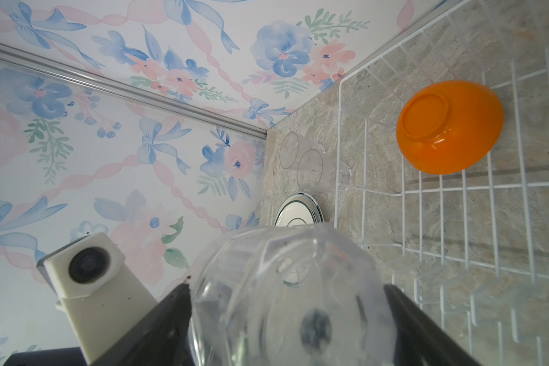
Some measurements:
Operator: Determine the left-right offset of the orange bowl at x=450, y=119 from the fingertips. (in cm) Positive means right.
Robot: 18.8
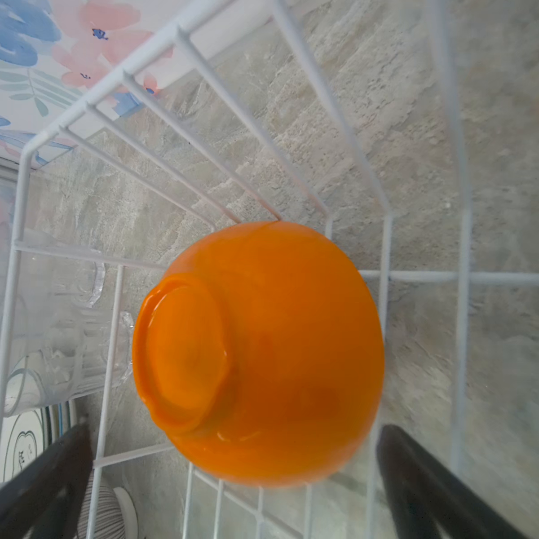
Operator: Determine the left-right offset of the orange bowl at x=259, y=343 from the fingertips. (in cm) Positive means right.
Robot: 0.9
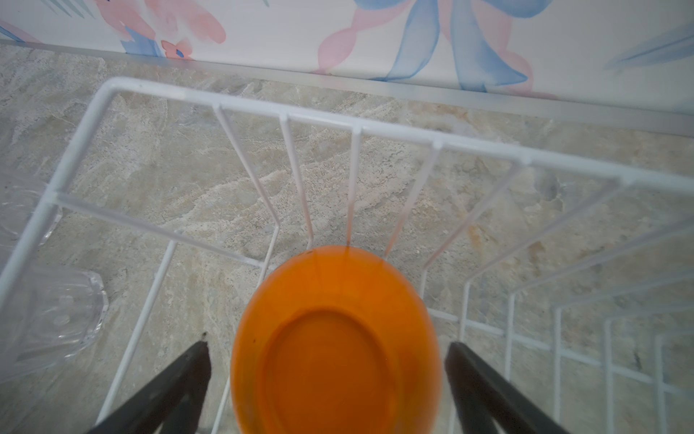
Operator: Determine the left-right offset of the orange bowl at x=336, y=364 from the fingertips. (in cm) Count right as positive.
Robot: 0.4
